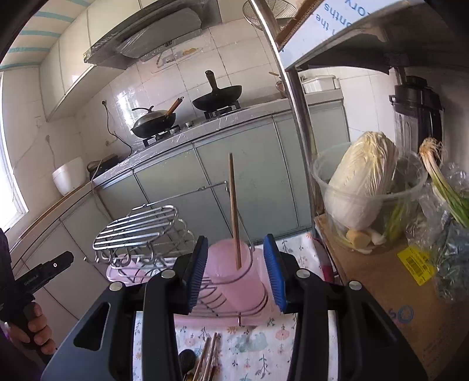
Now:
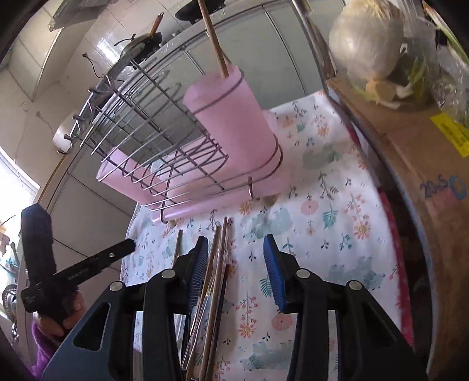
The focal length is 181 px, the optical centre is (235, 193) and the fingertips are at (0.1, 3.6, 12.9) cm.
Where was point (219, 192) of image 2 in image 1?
[213, 316]
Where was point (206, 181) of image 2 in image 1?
[206, 310]
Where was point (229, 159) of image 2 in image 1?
[227, 300]
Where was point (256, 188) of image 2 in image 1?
[244, 320]
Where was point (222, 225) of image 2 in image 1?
[212, 338]
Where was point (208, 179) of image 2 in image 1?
[208, 310]
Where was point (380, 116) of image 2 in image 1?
[353, 261]
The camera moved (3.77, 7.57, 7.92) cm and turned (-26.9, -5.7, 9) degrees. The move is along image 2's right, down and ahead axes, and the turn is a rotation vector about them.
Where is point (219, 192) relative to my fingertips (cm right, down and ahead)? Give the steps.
Same point in image 1: (213, 316)
Lens distortion: noticeable, but triangulation still works here
Without the rotation = (213, 316) rotated by (26.9, 5.7, -9) degrees = (244, 216)
Parallax in x = 244 - 219 = 25 px
Pixels from centre = 244 - 235 = 9 px
Depth = (focal length * move right - pixels from centre * move ahead) / parallax = (181 * 3.77 - 9 * 7.92) / 25 = (682.37 - 71.28) / 25 = 611.09 / 25 = 24.4 cm
Right of the camera ≈ -2.3 cm
Down from the camera ≈ -0.2 cm
From the fingertips = (right, down, depth) - fingertips = (-2.3, -0.2, 24.4) - (0.1, 3.6, 12.9) = (-2.4, -3.8, 11.5) cm
If I closed now, would that point be between the fingertips? no
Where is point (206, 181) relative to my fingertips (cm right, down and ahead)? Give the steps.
Same point in image 1: (206, 310)
Lens distortion: too large to triangulate
Estimated depth ≈ 26.5 cm
Right of the camera ≈ -4.4 cm
Down from the camera ≈ -1.7 cm
From the fingertips = (right, down, depth) - fingertips = (-4.4, -1.7, 26.5) - (0.1, 3.6, 12.9) = (-4.5, -5.3, 13.6) cm
If I closed now, would that point be between the fingertips? no
